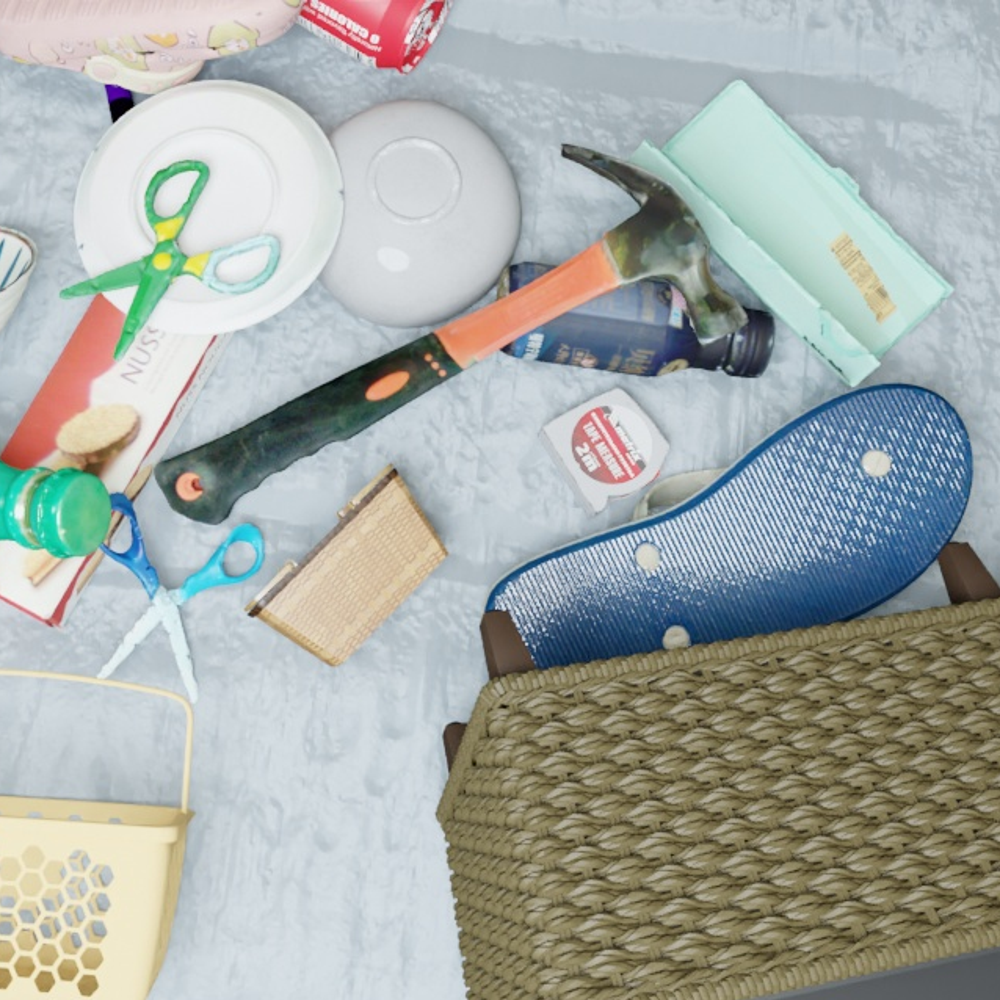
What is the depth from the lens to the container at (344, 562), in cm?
81.1
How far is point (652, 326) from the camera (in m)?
0.810
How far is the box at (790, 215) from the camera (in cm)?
84.2
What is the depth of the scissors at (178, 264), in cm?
79.1
